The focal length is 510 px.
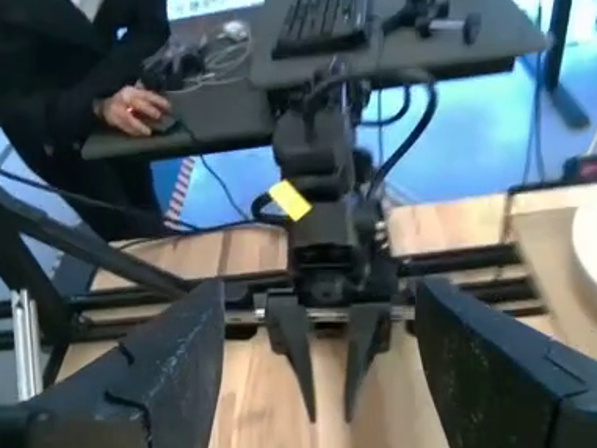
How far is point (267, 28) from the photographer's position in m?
0.939

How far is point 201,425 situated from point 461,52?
0.787 metres

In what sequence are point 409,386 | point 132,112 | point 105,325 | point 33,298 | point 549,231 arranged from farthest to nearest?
point 132,112
point 105,325
point 33,298
point 409,386
point 549,231

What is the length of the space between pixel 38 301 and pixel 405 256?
44.9cm

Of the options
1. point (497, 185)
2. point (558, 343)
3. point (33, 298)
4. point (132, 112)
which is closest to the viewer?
point (558, 343)

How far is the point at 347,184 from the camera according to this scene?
381 millimetres

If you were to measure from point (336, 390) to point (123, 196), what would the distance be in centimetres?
63.8

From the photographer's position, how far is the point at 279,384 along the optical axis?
556mm

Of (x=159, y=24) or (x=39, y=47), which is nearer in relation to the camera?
(x=39, y=47)

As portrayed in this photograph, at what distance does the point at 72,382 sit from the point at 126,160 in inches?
35.04

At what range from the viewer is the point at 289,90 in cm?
79.0

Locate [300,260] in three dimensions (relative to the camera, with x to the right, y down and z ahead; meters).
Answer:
(0.001, 0.026, 0.363)

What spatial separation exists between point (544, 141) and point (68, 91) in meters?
2.060

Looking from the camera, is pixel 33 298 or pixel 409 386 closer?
pixel 409 386

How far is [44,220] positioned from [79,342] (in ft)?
0.669

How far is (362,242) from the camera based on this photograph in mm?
352

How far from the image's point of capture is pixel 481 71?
772mm

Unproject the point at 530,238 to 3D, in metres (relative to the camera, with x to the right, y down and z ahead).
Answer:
(0.205, 0.013, 0.459)

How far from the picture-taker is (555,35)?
2.566 metres

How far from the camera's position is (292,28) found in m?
0.868

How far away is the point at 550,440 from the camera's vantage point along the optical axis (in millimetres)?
64

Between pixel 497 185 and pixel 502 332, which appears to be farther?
pixel 497 185

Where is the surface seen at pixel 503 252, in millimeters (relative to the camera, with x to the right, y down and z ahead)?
(250, 35, 634)
